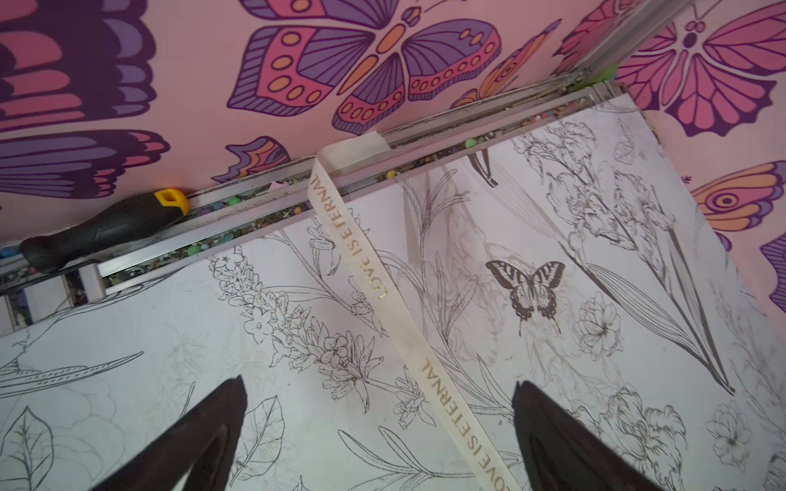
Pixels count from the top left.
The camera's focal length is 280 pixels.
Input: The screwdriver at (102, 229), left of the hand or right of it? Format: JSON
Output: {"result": "left"}
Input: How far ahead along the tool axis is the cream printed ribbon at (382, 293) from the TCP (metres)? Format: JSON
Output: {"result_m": 0.121}
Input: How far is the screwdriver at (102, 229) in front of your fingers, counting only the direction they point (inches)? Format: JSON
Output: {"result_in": 4.7}
